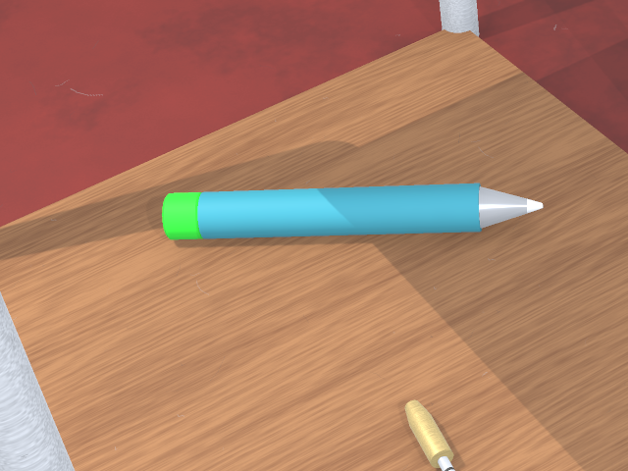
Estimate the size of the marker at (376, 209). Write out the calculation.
Real span: about 14.1 cm
Opposite edges: (162, 215), (541, 205)
Span in pixels = sqrt((541 - 162)^2 + (215 - 205)^2) = 379 px
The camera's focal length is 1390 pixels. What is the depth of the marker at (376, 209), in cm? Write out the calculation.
Distance = focal length * real span / span in pixels = 1390 * 14.1 / 379 = 51.7 cm
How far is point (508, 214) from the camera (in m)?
0.505
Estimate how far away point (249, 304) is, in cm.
50.3
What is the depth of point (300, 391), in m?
0.469
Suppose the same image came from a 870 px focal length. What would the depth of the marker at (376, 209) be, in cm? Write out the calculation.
Distance = focal length * real span / span in pixels = 870 * 14.1 / 379 = 32.4 cm
